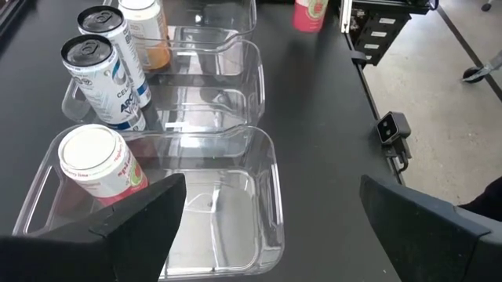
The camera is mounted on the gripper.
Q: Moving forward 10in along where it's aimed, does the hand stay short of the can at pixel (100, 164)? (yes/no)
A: No.
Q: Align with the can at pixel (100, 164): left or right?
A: Left.
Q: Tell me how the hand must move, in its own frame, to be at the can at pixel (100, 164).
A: Left 6.4in / down 2.0in / forward 5.2in.
